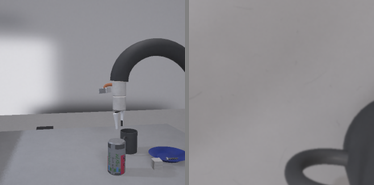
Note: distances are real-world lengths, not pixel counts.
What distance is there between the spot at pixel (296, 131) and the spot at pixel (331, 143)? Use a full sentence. The 3D distance between the spot at pixel (296, 131) and the spot at pixel (331, 143) comes to 2.4 cm.
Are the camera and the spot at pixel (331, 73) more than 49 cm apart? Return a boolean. false
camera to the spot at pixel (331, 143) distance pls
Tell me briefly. The spot at pixel (331, 143) sits 28.5 cm from the camera.
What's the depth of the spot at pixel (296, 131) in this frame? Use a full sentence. From the viewpoint of this photo, the spot at pixel (296, 131) is 28.4 cm away.
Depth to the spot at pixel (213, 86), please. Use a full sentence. In camera coordinates, the spot at pixel (213, 86) has a depth of 28.1 cm.
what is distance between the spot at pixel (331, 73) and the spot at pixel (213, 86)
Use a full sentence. From the spot at pixel (331, 73) to the spot at pixel (213, 86) it is 7.7 cm.
